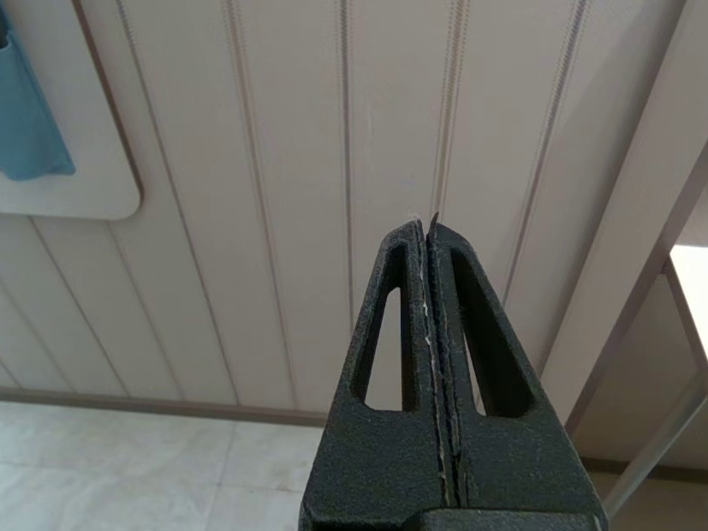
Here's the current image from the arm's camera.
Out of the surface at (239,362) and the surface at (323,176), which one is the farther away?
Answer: The surface at (239,362).
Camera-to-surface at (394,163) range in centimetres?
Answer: Around 70.2 centimeters.
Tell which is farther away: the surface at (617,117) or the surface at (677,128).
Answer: The surface at (617,117).
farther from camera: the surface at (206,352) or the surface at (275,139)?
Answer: The surface at (206,352).
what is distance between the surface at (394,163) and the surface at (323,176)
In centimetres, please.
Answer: Around 9.5 centimeters.
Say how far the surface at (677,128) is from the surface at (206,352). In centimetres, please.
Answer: Around 82.3 centimeters.
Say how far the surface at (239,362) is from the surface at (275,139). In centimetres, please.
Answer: Around 49.3 centimeters.
